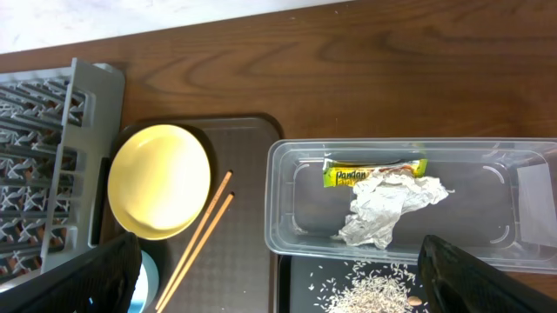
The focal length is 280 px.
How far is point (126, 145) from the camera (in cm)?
48.4
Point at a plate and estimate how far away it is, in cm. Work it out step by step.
Position in the image: (159, 177)
Endpoints: (159, 125), (159, 239)
Size in pixels = 239 - 125 = 114 px
Actual size ≈ 18.8 cm
Distance from the camera = focal length * actual size / size in pixels = 280 * 18.8 / 114 = 46.2 cm
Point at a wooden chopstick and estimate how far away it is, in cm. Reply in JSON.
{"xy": [229, 173], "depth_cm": 45.2}
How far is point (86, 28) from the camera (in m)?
0.53
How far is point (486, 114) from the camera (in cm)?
39.3
